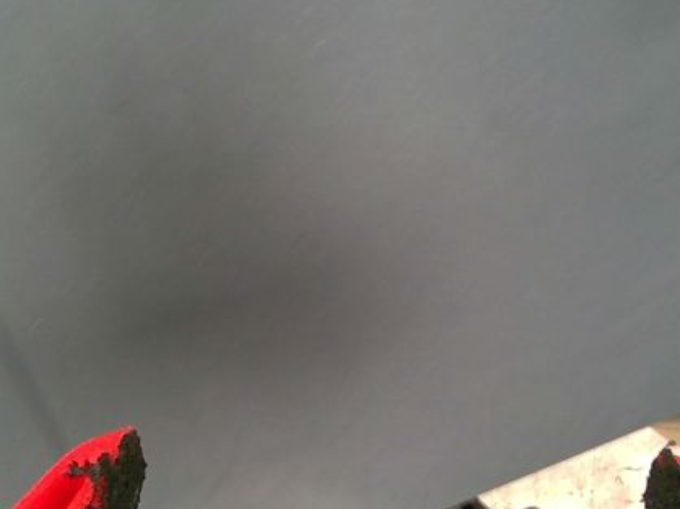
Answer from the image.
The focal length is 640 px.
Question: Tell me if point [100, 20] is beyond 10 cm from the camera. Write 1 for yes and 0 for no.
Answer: 1

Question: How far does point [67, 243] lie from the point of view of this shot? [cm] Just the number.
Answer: 20.5

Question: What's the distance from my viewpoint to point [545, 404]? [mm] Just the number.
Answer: 302

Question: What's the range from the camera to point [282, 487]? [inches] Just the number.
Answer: 10.5

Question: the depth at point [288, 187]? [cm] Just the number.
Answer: 22.4

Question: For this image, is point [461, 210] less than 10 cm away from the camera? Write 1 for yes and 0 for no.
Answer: 0

